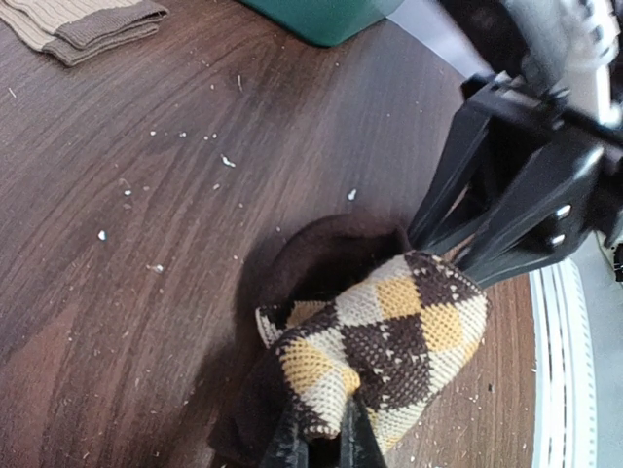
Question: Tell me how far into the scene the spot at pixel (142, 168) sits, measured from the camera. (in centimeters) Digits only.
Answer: 12.3

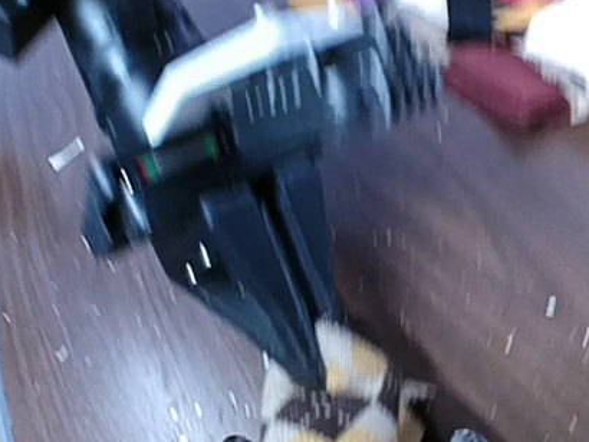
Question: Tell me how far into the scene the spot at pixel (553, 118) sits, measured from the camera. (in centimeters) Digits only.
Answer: 24.3

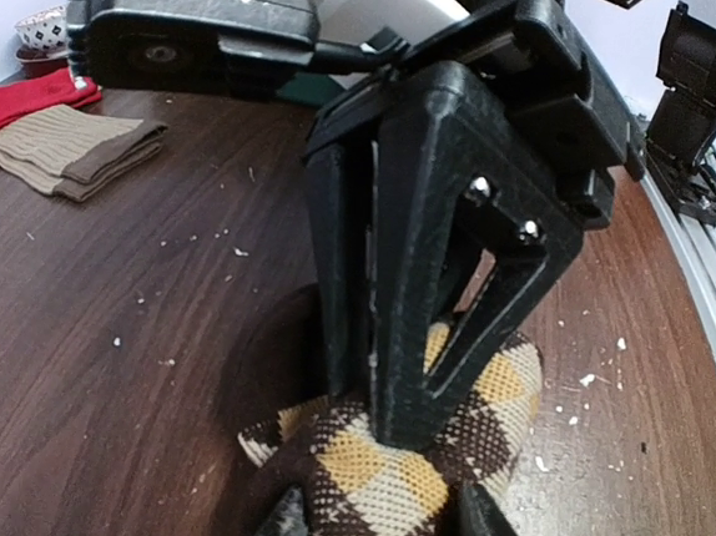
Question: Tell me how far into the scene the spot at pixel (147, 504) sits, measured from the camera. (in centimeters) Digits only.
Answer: 10.3

